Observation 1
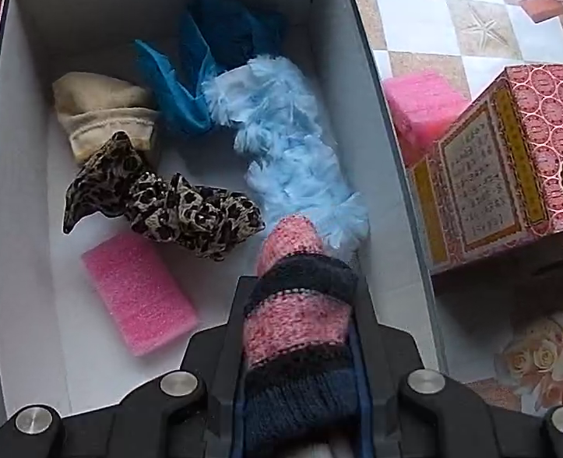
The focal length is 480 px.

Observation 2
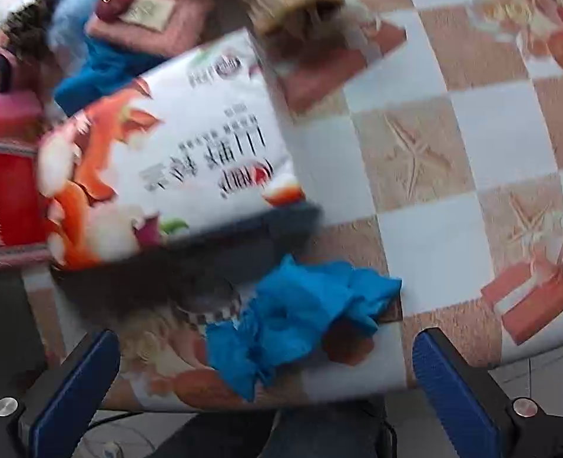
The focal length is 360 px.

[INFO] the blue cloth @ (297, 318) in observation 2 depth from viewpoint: 163 mm
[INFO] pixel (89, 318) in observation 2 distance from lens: 248 mm
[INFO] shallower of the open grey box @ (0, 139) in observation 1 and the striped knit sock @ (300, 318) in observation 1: the striped knit sock
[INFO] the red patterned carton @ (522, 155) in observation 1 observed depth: 187 mm
